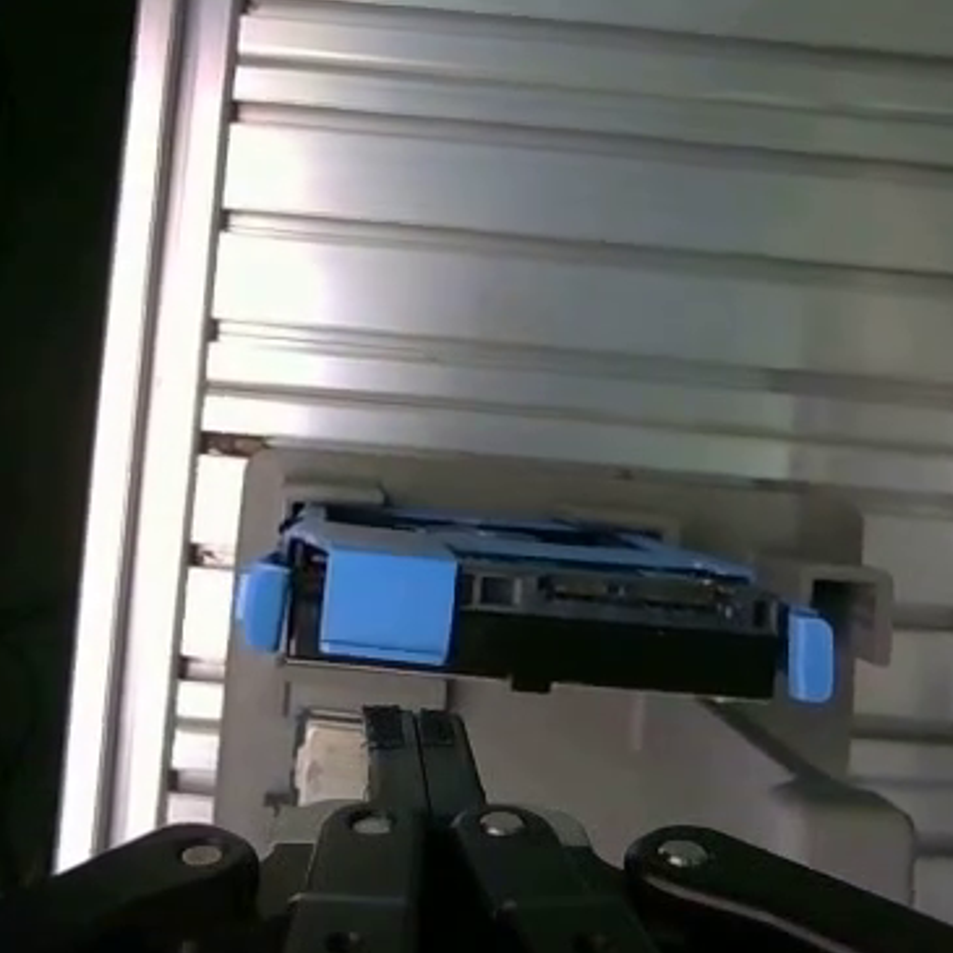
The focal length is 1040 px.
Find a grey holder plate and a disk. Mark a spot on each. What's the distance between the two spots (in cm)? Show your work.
Grey holder plate: pixel (560, 507), depth ≈ 35.8 cm
Disk: pixel (533, 609), depth ≈ 21.1 cm
Offset in the image plane ≈ 3.5 cm
Depth offset = 35.8 − 21.1 = 14.7 cm
Distance = √(offset in the image plane² + depth offset²) = √(3.5² + 14.7²) = 15.1 cm
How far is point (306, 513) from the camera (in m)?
0.294
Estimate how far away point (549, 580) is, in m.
0.213
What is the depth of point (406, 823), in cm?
11.4
